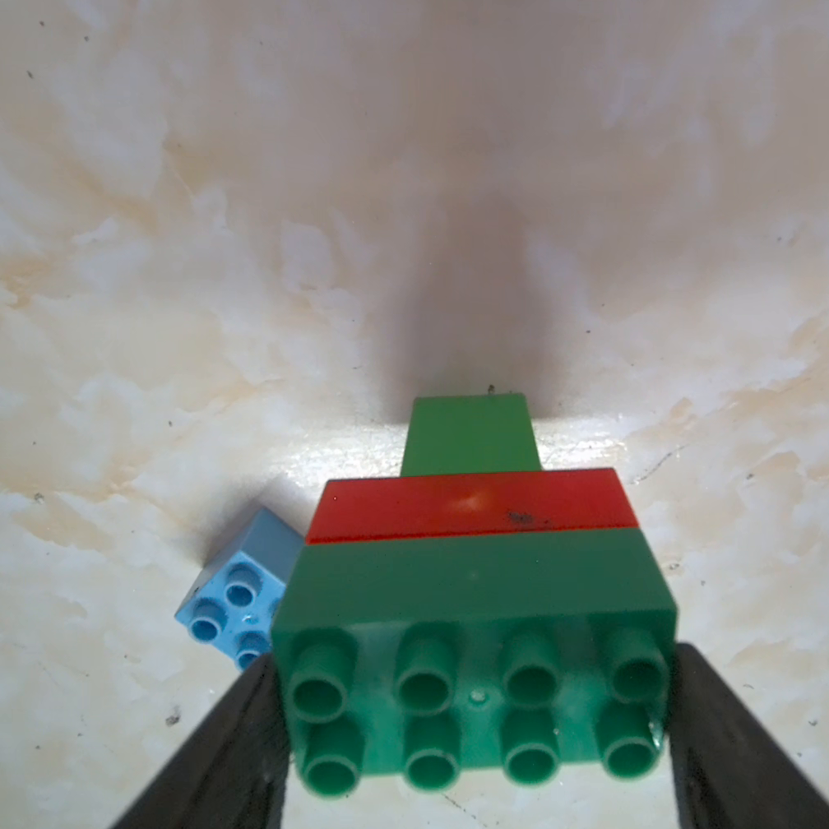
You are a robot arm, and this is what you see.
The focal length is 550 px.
Q1. Quick check: fingertips to the partly built carrot @ <471, 503>, along the approach axis, how far?
A1. 2.0 centimeters

Q2. Along the hand's up/down axis, how far is the partly built carrot @ <471, 503> from the gripper's pointing line?
A2. Up by 2.1 centimeters

